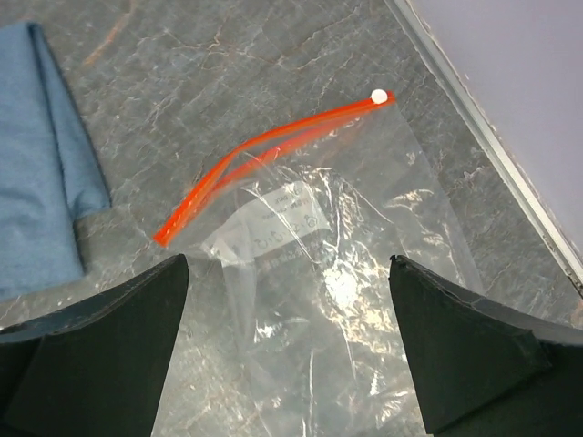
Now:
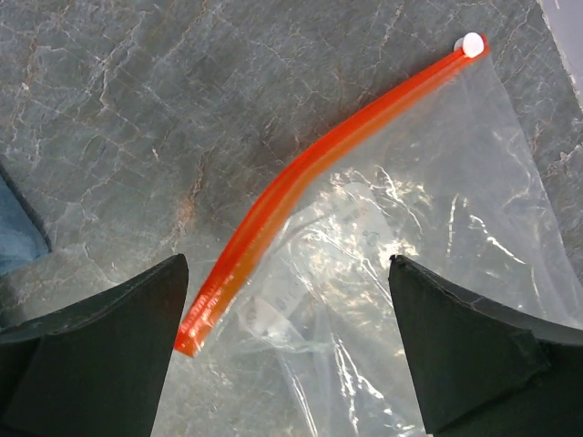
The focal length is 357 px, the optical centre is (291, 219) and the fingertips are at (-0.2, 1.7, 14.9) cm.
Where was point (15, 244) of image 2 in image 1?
[93, 197]
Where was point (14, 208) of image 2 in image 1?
[97, 177]
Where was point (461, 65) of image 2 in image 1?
[371, 108]
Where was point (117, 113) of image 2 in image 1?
[160, 131]
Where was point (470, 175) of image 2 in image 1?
[387, 183]
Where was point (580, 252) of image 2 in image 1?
[495, 254]
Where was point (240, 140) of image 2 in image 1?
[227, 150]
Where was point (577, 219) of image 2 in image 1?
[487, 226]
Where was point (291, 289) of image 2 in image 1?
[245, 242]
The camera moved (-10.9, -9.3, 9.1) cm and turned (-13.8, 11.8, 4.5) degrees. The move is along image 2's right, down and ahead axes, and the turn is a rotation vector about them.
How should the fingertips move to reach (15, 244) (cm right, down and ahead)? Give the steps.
Match in image 1: (93, 197)
Lens distortion: small
With the camera's turn undone = (93, 197) rotated by (13.8, -11.8, -4.5) degrees = (-35, 119)
Parallax in y = 119 - 244 = -125 px
Pixels from centre = 119 - 219 = -100 px
Depth = (focal length · move down - pixels from centre · move ahead) / parallax = (357 · (-9.3) - (-100) · 9.1) / (-125) = (-3320.1 - (-910)) / (-125) = -2410.1 / (-125) = 19.3 cm
Right of the camera ≈ -15.2 cm
Down from the camera ≈ 1.4 cm
Offset = (right, down, depth) - fingertips = (-15.2, 1.4, 19.3) - (-0.2, 1.7, 14.9) = (-15.0, -0.3, 4.4) cm
Between the fingers? no
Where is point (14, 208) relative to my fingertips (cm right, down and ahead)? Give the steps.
Match in image 1: (97, 177)
Lens distortion: small
With the camera's turn undone = (97, 177) rotated by (13.8, -11.8, -4.5) degrees = (-36, 93)
Parallax in y = 93 - 208 = -115 px
Pixels from centre = 93 - 219 = -126 px
Depth = (focal length · move down - pixels from centre · move ahead) / parallax = (357 · (-9.3) - (-126) · 9.1) / (-115) = (-3320.1 - (-1146.6)) / (-115) = -2173.5 / (-115) = 18.9 cm
Right of the camera ≈ -14.9 cm
Down from the camera ≈ -0.6 cm
Offset = (right, down, depth) - fingertips = (-14.9, -0.6, 18.9) - (-0.2, 1.7, 14.9) = (-14.7, -2.3, 4.0) cm
Between the fingers? no
